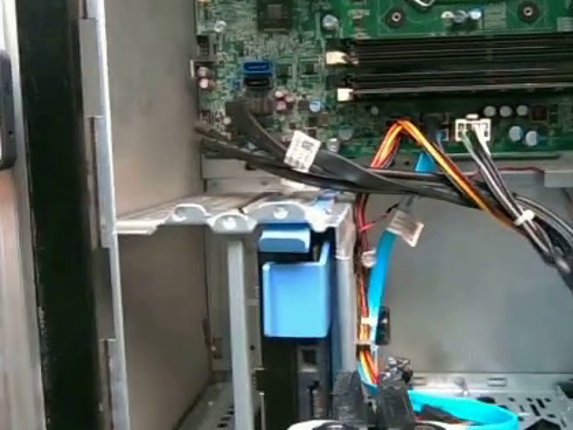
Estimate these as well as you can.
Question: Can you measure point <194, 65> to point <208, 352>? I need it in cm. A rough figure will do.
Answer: 18

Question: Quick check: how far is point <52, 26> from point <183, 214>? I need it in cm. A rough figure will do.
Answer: 7

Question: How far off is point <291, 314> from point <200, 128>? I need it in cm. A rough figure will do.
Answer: 15

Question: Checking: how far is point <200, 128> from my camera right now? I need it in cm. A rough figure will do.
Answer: 30

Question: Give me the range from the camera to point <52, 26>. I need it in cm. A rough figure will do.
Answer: 18

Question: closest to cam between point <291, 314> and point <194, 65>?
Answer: point <291, 314>

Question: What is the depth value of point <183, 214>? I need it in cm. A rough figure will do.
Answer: 20

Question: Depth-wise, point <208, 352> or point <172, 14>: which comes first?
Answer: point <172, 14>

